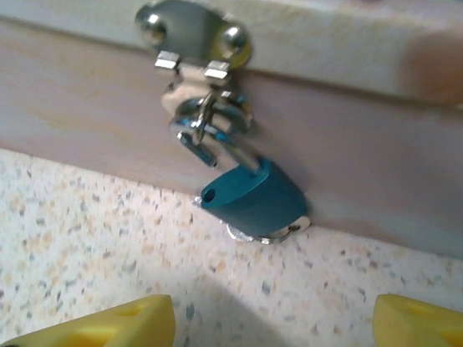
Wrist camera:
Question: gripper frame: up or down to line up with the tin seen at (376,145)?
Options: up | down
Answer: up

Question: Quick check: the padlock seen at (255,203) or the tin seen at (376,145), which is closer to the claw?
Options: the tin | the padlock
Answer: the padlock

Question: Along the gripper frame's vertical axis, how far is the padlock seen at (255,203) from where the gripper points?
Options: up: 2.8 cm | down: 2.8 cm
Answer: up: 2.8 cm

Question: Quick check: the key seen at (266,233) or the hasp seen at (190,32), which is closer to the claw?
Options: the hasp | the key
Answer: the key

